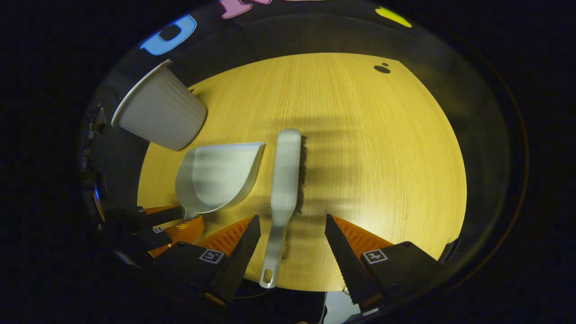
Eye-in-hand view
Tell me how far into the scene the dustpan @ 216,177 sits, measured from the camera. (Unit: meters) 0.267 m
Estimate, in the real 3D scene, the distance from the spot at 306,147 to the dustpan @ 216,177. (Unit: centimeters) 19.1 cm
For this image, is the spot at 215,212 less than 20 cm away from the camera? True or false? False
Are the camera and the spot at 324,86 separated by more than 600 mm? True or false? False
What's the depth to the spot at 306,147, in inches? 9.9 in
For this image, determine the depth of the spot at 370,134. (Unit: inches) 9.2 in
